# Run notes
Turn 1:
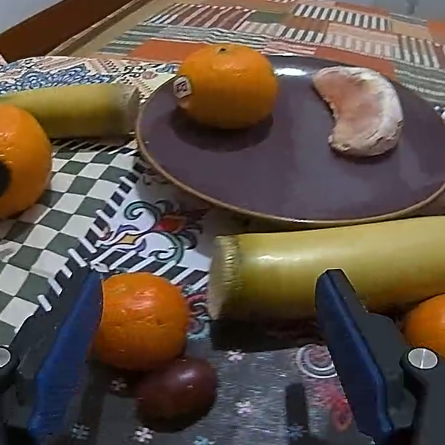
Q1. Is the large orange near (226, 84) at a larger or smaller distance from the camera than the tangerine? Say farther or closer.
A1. farther

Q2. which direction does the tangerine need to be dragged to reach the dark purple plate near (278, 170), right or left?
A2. right

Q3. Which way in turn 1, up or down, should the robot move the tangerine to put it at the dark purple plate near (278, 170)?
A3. up

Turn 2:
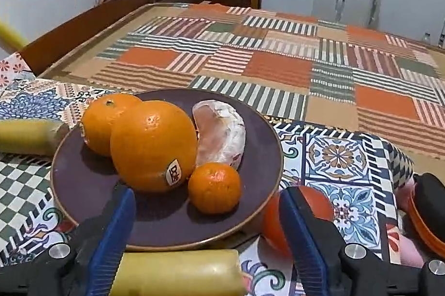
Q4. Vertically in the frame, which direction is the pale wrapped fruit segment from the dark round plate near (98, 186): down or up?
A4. up

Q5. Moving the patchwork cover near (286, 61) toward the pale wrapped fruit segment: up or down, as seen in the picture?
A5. down

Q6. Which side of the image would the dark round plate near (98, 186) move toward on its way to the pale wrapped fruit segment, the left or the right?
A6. right

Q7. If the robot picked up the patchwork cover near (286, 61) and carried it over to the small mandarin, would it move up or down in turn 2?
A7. down

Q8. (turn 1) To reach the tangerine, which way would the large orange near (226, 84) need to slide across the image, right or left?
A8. left

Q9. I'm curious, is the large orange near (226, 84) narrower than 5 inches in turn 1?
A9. yes

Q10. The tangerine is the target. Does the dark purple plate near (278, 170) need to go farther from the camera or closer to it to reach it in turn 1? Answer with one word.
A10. closer

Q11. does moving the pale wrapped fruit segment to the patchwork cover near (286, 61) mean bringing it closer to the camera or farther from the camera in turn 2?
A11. farther

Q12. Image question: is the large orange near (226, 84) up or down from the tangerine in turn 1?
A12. up

